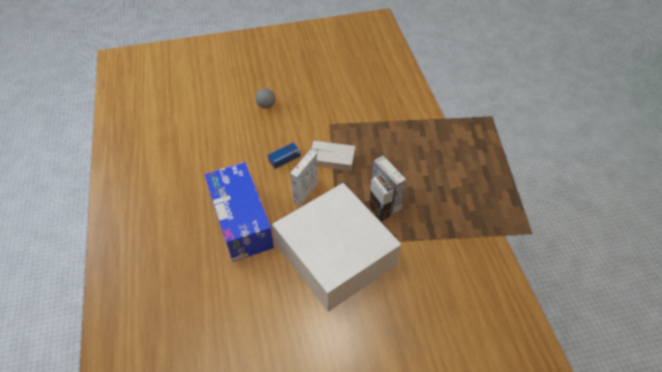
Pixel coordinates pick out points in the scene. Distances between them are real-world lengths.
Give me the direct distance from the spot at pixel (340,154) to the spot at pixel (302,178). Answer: 13 cm
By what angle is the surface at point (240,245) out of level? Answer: 90°
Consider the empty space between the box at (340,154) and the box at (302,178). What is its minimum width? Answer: 4 cm
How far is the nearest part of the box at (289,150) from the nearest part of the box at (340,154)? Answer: 2 cm
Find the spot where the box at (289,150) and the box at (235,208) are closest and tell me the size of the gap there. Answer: 6 cm
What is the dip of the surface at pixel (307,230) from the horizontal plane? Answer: 0°
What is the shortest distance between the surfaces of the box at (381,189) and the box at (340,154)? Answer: 9 cm
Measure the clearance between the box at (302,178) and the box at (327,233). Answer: 5 cm
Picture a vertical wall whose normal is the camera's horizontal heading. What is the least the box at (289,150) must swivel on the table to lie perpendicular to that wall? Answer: 57°
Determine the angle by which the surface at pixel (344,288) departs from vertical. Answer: 1°
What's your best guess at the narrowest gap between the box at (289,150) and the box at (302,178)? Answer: 6 cm
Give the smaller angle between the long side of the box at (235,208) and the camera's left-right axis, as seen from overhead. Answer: 69°
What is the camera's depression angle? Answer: 52°
